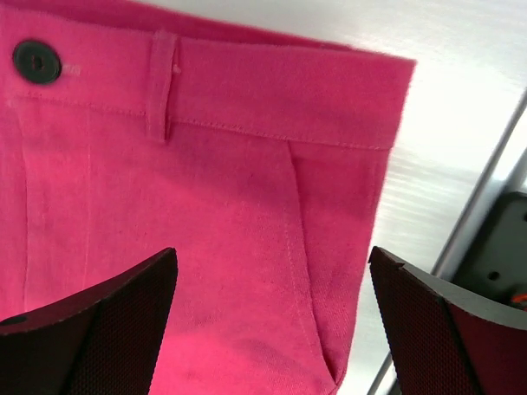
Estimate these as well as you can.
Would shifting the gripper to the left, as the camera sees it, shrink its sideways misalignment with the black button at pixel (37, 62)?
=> yes
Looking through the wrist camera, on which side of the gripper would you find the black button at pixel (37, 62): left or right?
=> left
